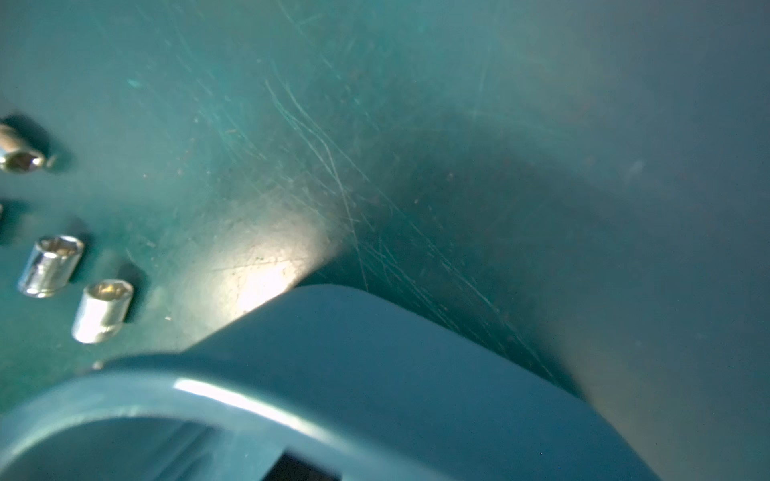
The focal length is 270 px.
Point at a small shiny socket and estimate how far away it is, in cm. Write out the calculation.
Location: (105, 299)
Edge pixels: (92, 343), (112, 279)
Span in the image = √((112 - 92)² + (343 - 279)²) = 67 px
True span ≈ 2.6 cm
Depth = focal length · true span / span in the image = 270 · 2.6 / 67 = 10.5 cm
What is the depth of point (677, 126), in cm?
7.9
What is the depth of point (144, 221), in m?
0.10
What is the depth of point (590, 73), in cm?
8.0
